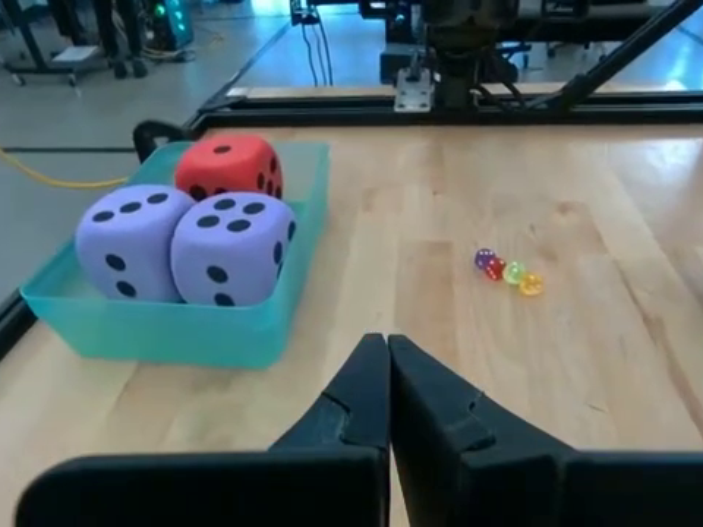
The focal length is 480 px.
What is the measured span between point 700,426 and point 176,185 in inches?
17.18

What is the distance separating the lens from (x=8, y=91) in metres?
3.613

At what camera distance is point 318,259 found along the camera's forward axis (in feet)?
1.445

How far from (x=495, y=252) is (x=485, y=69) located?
36.0 centimetres

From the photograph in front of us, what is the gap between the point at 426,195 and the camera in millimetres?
522

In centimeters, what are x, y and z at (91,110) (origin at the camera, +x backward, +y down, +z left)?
(-315.6, -103.4, 175.6)

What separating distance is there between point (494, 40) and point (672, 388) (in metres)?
0.486

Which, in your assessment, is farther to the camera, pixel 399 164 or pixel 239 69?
pixel 239 69

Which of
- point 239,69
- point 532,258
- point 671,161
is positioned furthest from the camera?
point 239,69

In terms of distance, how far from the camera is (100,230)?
347 mm

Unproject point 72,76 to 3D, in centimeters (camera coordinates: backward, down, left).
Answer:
(-364.9, -146.1, 218.3)

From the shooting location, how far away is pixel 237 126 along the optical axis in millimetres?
705

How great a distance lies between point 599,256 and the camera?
1.388ft

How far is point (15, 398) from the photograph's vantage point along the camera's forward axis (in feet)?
1.081

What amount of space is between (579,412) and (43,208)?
2.525 metres

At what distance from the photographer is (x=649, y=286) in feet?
1.282

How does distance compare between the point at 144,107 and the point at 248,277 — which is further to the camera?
the point at 144,107
